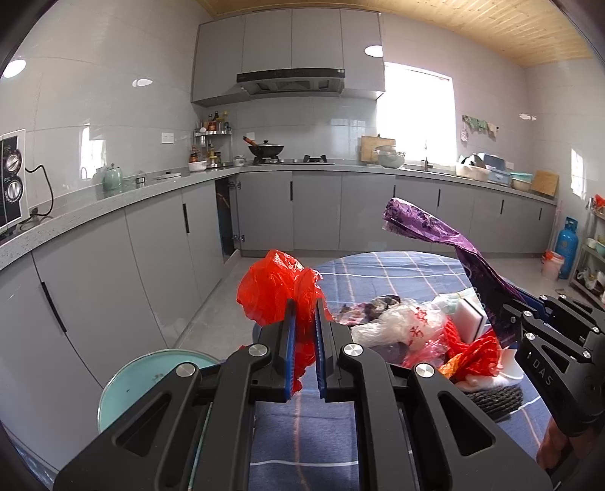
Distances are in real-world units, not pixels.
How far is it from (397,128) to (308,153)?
3.132ft

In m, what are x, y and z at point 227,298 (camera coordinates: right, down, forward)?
(-0.477, 0.321, 1.407)

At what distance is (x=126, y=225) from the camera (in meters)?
0.613

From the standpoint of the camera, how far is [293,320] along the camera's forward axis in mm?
97

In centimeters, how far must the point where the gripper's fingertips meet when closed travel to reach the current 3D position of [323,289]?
29.9

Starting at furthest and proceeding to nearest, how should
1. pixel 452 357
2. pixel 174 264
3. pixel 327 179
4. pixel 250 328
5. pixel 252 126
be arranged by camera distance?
1. pixel 252 126
2. pixel 327 179
3. pixel 250 328
4. pixel 174 264
5. pixel 452 357

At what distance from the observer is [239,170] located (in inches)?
66.30

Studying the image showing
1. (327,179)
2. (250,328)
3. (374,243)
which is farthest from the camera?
(374,243)

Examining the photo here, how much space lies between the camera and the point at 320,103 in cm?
196.7

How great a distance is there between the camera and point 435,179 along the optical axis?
164.7 centimetres

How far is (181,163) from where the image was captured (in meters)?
1.753

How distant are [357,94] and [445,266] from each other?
1.965m

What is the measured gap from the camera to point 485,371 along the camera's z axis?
0.164 metres

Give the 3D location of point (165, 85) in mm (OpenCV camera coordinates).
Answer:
(-1085, -1289, 1266)

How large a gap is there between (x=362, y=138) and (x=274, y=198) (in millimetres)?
1048

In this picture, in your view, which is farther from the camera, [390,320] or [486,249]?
[486,249]

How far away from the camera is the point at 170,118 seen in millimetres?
1461

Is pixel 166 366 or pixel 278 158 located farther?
pixel 278 158

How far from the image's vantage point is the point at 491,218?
172.8 centimetres

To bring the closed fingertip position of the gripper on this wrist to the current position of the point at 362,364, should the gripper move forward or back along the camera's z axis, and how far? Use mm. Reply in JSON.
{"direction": "back", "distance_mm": 66}

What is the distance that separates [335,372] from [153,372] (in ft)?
1.138

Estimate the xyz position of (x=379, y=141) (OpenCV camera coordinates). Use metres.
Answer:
(0.733, -1.026, 1.980)

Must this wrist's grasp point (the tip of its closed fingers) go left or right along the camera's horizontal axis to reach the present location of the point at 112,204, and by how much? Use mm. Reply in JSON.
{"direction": "left", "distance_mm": 570}

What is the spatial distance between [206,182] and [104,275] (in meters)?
0.841

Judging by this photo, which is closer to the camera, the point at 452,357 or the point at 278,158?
the point at 452,357

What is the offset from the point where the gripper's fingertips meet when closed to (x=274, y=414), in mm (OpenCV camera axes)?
(-28, 132, 59)

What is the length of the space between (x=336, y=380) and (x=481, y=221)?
2415 mm
